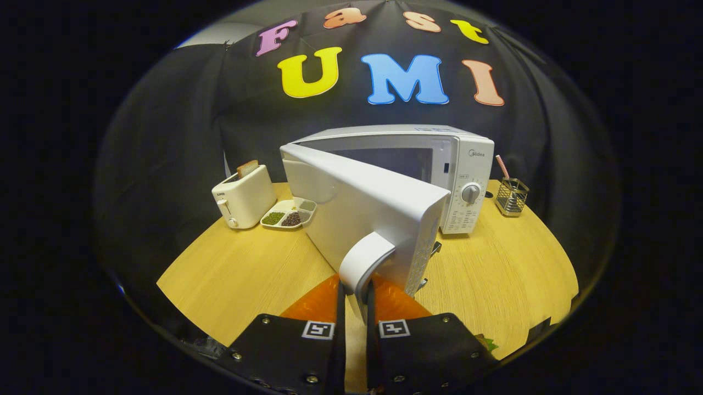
Input: Which is the closer of the two, pixel [300, 79] or the white microwave @ [439, 158]?
Output: The white microwave @ [439, 158]
Input: I'm wondering how far the divided white tray @ [288, 214] is from pixel [333, 304]. Report lengths in cm.
Output: Approx. 48.3 cm
Input: Okay, the white toaster @ [244, 197] versus the wooden table @ [247, 275]: which one's closer to the camera?
Output: The wooden table
Input: Looking at this photo, is the divided white tray @ [288, 214] or pixel [466, 199] farther from where the picture was taken?
Output: The divided white tray @ [288, 214]
Input: Give the depth of pixel [380, 95] relative to the camera. Report lengths in cm.
Output: Approx. 58.4 cm
Input: i need the depth for pixel [333, 304]
Report lengths in cm.
Output: Approx. 9.3 cm
Input: Find the real distance, not the image one, between the white microwave @ [439, 158] and the white toaster @ [244, 197]. Report lengths in cm.
Output: Approx. 50.6 cm
